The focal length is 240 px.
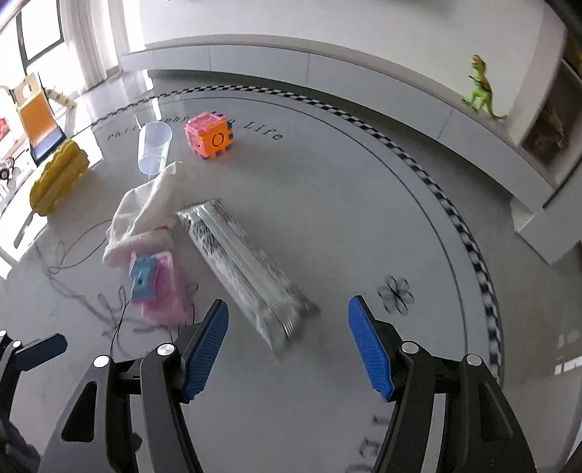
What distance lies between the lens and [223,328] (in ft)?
0.35

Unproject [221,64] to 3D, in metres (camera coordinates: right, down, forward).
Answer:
(-0.414, -1.040, 1.098)

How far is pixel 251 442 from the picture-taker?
10.8 centimetres

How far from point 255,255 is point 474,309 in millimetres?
206

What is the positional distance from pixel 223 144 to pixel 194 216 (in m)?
0.12

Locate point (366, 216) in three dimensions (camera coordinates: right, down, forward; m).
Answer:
(0.071, -0.019, 0.215)

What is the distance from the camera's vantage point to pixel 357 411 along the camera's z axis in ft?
0.40

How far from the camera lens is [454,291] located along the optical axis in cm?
17.5

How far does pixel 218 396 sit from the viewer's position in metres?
0.12

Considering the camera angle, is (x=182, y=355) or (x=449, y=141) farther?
(x=449, y=141)

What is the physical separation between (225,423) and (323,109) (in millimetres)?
399

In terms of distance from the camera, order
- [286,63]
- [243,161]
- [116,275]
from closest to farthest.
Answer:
[116,275]
[243,161]
[286,63]

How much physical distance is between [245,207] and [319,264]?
0.277 ft

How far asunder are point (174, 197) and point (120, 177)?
119mm

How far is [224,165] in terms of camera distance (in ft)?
0.80

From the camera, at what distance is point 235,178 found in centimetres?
23.2

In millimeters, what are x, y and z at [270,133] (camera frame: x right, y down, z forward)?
(-25, -133, 282)

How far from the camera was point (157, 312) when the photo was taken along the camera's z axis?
0.13 meters

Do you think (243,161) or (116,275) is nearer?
(116,275)

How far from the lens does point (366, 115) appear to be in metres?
1.18

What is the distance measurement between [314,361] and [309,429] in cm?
5.0

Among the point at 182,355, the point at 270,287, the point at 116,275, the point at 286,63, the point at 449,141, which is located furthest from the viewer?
the point at 286,63

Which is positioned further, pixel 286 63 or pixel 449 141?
pixel 286 63
